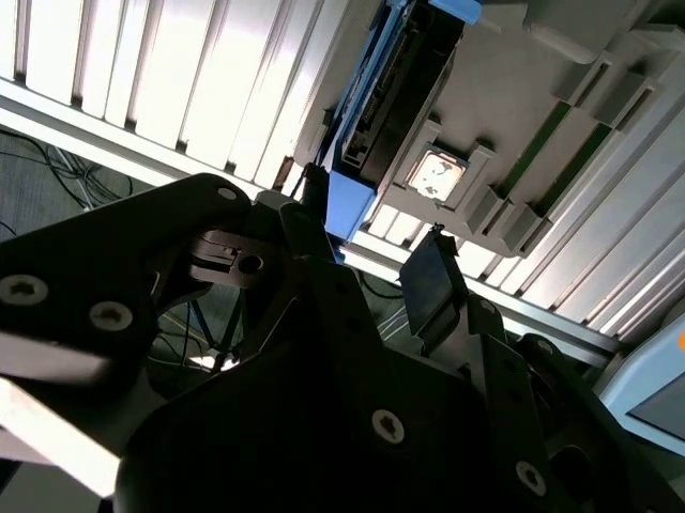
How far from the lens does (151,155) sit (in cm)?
32.9

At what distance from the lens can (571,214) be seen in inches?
13.65

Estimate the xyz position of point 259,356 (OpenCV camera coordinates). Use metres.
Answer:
(-0.015, 0.019, 0.077)

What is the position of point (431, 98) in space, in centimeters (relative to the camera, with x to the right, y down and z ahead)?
(3.5, -6.0, 16.2)

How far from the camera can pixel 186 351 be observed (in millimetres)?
1525

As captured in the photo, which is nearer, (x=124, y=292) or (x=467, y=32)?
(x=124, y=292)

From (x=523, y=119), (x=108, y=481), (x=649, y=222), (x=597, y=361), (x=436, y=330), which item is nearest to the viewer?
(x=108, y=481)

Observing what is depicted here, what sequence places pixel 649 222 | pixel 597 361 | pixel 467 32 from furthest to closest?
pixel 597 361 → pixel 649 222 → pixel 467 32

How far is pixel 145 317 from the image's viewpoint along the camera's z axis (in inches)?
2.63

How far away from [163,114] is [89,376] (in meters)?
0.296

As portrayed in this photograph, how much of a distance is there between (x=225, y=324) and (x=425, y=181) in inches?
49.57

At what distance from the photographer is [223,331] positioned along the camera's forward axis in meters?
1.462

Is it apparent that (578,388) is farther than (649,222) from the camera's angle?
No

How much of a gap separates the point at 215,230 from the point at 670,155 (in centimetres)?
36.5

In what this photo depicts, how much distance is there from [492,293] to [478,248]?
2.05 inches

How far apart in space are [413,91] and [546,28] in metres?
0.053

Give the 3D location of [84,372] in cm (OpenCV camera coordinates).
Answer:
(-3.7, 1.7, 6.1)

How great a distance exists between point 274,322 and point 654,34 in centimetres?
30.7

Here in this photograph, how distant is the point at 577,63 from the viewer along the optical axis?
28.0 cm

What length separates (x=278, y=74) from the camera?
297 millimetres

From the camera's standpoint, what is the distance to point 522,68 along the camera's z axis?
286mm

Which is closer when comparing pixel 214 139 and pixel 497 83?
pixel 497 83

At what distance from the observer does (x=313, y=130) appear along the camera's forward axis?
31.2 cm
